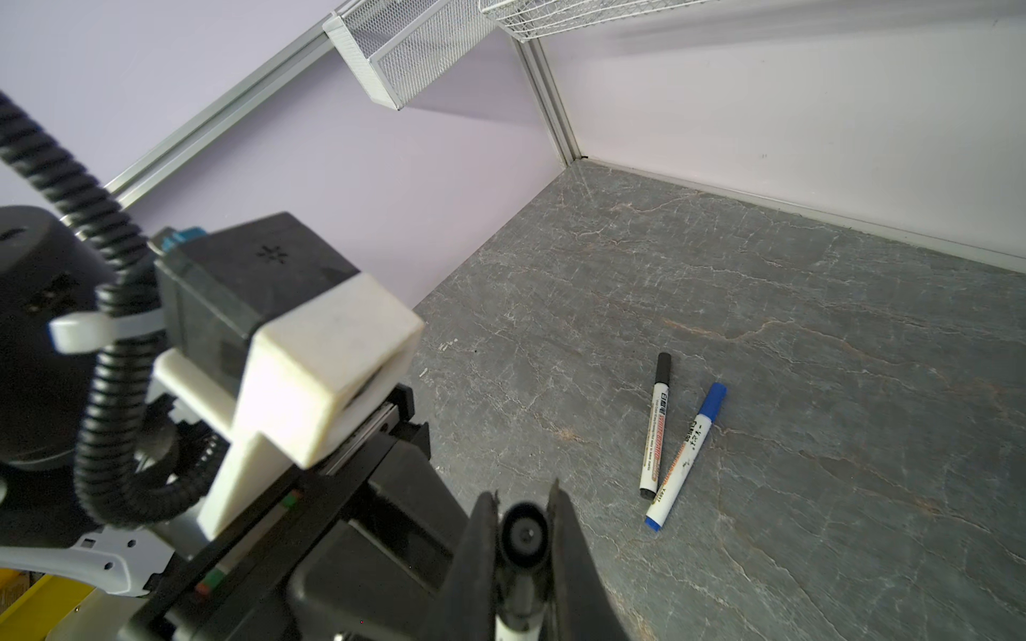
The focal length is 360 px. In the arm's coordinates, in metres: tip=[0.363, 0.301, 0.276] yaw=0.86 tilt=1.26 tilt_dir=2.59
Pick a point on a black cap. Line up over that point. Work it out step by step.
Black cap: at (664, 357)
Going straight down, the gripper lands at: (680, 611)
Gap right in the picture ≈ 0.045 m, ignoring height (the point only appears left of the landing spot because of the viewpoint)
Gap up in the picture ≈ 0.199 m
Picture right, in the arm's axes = (cos(yaw), sin(yaw)) = (cos(0.86), sin(0.86)) = (0.652, 0.758)
Picture up, in the arm's axes = (-sin(yaw), cos(yaw)) = (-0.758, 0.652)
Move = gap right · picture right + gap up · picture up = 0.045 · (0.652, 0.758) + 0.199 · (-0.758, 0.652) = (-0.122, 0.164) m
Target = tip + move = (0.363, 0.301) + (-0.122, 0.164) = (0.241, 0.465) m
Distance to move = √((-0.122)² + 0.164²) = 0.204 m
Already lined up (within 0.02 m)? 0.204 ≥ 0.02, so no
